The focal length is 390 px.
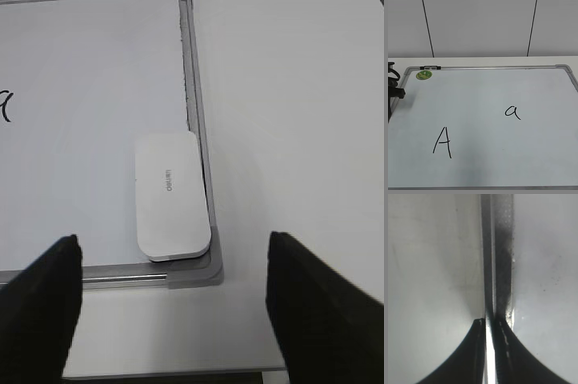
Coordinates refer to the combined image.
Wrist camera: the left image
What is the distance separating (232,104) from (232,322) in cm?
24.1

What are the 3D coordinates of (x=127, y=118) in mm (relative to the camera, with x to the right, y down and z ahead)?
(-72, -81, 430)

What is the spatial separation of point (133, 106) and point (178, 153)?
0.302 ft

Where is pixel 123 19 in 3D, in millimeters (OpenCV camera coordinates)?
(-95, -240, 534)

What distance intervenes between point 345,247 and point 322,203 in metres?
0.046

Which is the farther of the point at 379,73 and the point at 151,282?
the point at 379,73

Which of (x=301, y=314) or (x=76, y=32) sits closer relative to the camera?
(x=301, y=314)

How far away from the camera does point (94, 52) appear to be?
1.622ft

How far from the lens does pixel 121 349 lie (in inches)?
12.03

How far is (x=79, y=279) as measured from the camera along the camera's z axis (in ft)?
0.381

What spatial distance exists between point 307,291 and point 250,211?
0.280m

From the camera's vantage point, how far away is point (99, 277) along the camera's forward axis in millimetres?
330

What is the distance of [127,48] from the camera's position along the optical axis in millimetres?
498

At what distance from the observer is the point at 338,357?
7.7 cm

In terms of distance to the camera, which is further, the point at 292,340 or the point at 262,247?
the point at 262,247

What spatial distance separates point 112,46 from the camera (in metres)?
0.500

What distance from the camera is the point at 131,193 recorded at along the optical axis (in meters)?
0.376

